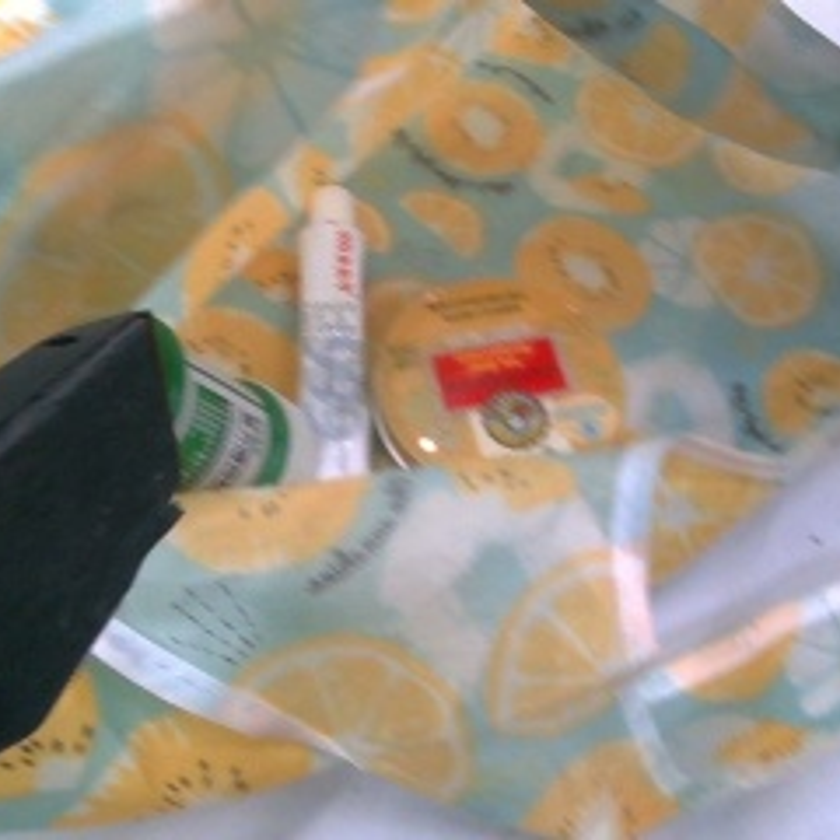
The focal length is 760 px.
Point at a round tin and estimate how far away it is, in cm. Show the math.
Position in the image: (498, 372)
Edge pixels: (374, 378), (615, 358)
Size in the image = sqrt((615 - 374)^2 + (378 - 358)^2) = 242 px
Physical size: about 6.9 cm
Distance = focal length * physical size / size in the image = 760 * 6.9 / 242 = 21.7 cm
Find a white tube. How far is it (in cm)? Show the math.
Position in the image: (330, 334)
Edge pixels: (303, 333), (362, 331)
Size in the image = sqrt((362 - 303)^2 + (333 - 331)^2) = 59 px
Physical size: about 1.7 cm
Distance = focal length * physical size / size in the image = 760 * 1.7 / 59 = 21.9 cm
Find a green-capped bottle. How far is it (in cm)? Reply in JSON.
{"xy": [225, 428], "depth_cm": 16.6}
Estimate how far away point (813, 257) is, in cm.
27.7
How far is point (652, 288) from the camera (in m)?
0.263
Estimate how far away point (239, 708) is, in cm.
14.4
